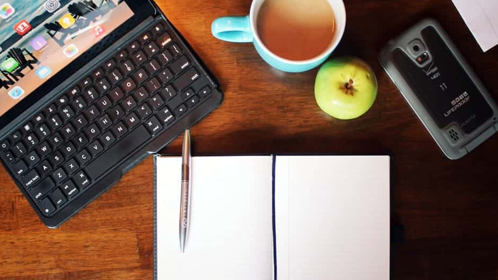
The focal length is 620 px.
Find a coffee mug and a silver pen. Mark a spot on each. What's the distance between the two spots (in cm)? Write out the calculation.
Coffee mug: at (250, 20), depth ≈ 63.9 cm
Silver pen: at (185, 190), depth ≈ 68.1 cm
Difference in the image plane ≈ 19.4 cm
Depth difference = 68.1 − 63.9 = 4.2 cm
Distance = √(difference in the image plane² + depth difference²) = √(19.4² + 4.2²) = 19.8 cm
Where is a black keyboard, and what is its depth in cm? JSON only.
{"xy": [105, 120], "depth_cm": 70.0}
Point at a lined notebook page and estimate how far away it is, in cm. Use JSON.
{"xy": [217, 240], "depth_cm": 69.0}
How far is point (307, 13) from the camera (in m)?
0.664
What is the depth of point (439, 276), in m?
0.697
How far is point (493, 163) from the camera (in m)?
0.705
